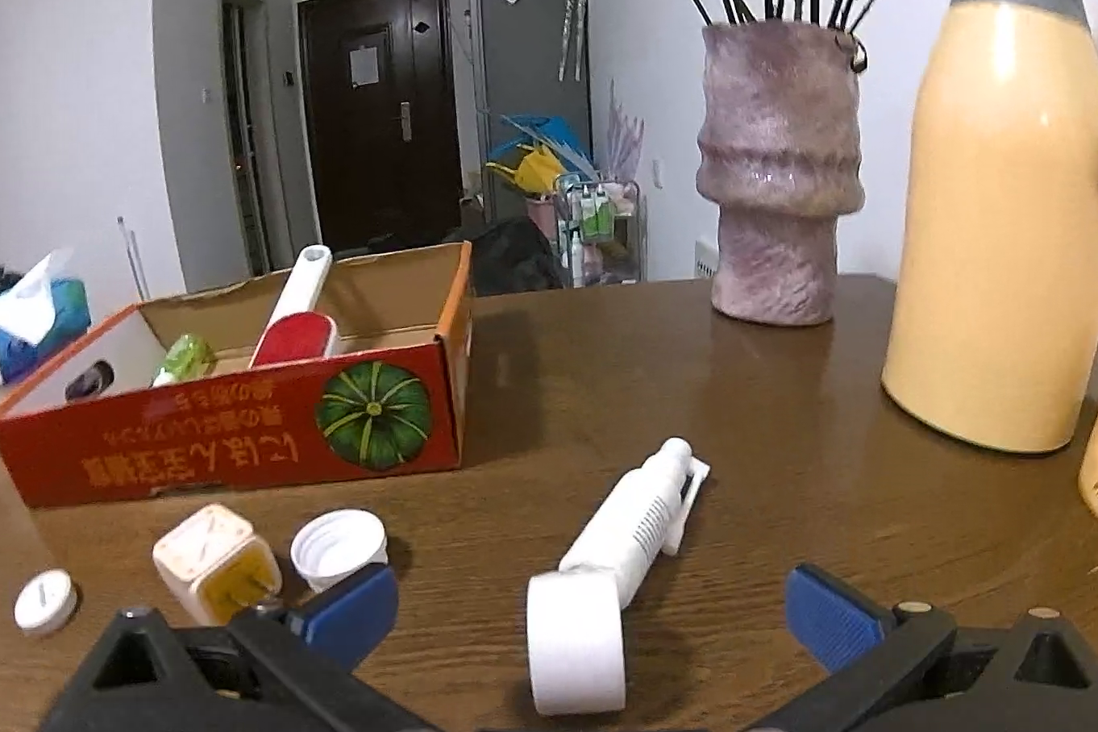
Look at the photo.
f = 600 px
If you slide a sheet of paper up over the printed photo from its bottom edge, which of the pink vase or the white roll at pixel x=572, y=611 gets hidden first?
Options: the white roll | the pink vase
the white roll
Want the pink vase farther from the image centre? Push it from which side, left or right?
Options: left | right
left
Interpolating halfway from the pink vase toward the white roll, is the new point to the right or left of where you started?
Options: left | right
left
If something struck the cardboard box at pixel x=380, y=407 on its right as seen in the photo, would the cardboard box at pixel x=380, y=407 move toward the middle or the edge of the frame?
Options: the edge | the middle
the edge
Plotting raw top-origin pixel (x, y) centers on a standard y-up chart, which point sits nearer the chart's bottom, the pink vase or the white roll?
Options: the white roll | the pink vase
the pink vase
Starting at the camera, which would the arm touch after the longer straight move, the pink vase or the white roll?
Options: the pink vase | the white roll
the pink vase
